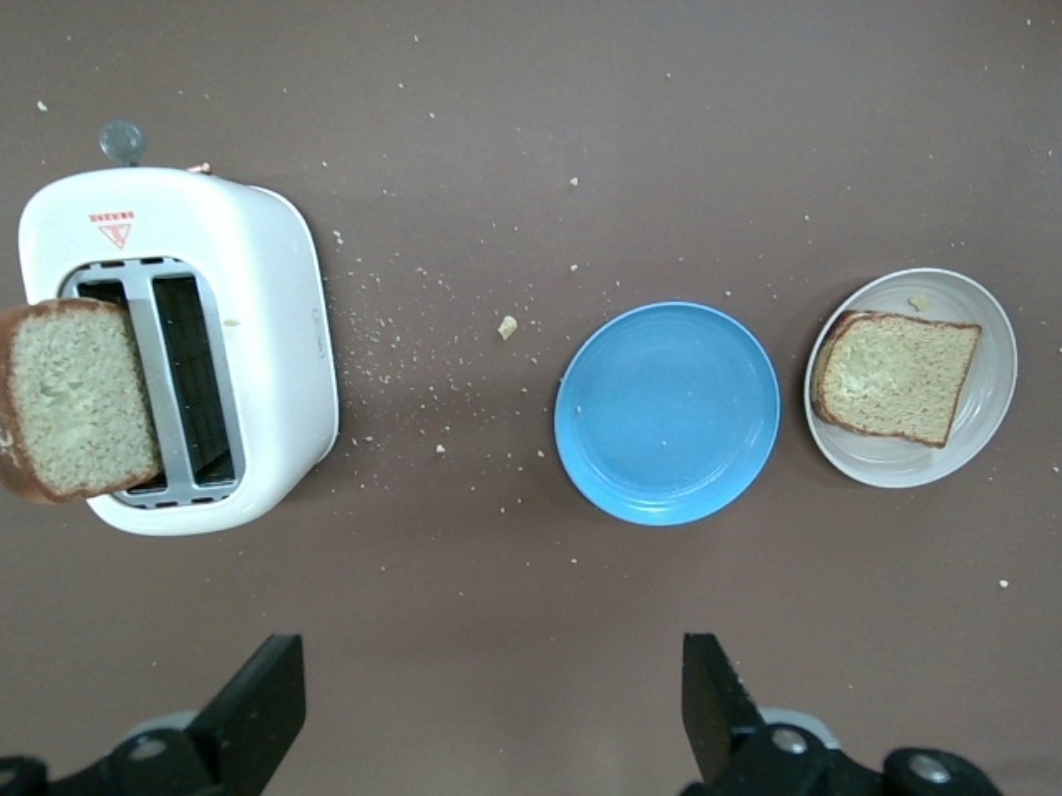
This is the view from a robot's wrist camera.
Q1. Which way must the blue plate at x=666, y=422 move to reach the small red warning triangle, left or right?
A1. Left.

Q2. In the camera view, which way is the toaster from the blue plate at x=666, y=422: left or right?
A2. Left.

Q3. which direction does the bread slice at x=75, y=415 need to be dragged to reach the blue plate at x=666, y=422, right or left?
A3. Right.

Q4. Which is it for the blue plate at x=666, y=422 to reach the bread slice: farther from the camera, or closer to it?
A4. Closer.

